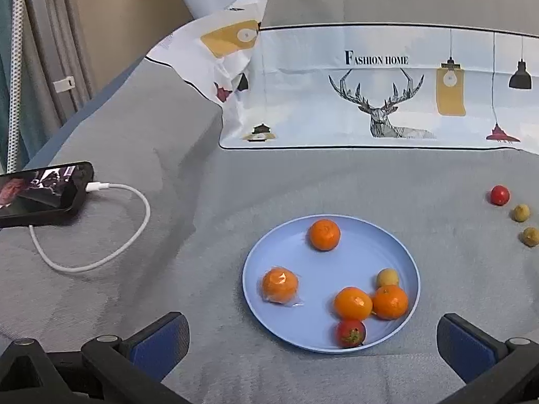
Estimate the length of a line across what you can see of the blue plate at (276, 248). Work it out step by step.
Real size ~ 19.9 cm
Opposite edges: (242, 284), (421, 284)
Size in the image = 421 - 242 = 179 px
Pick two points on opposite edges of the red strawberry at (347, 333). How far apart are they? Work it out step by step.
Real size ~ 3.0 cm
Opposite edges: (334, 333), (365, 335)
Size in the image = sqrt((365 - 334)**2 + (335 - 333)**2) = 31 px
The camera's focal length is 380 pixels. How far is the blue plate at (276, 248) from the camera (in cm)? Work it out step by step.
Distance from the camera = focal length * real size / size in the image = 380 * 19.9 / 179 = 42.2 cm
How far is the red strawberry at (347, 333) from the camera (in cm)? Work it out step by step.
Distance from the camera = focal length * real size / size in the image = 380 * 3.0 / 31 = 36.8 cm
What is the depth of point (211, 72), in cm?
60.8
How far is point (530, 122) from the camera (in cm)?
71.8
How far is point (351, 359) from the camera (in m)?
0.364
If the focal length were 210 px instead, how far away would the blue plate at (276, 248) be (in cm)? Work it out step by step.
Distance from the camera = focal length * real size / size in the image = 210 * 19.9 / 179 = 23.3 cm
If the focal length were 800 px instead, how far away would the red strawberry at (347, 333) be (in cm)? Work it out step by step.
Distance from the camera = focal length * real size / size in the image = 800 * 3.0 / 31 = 77.4 cm
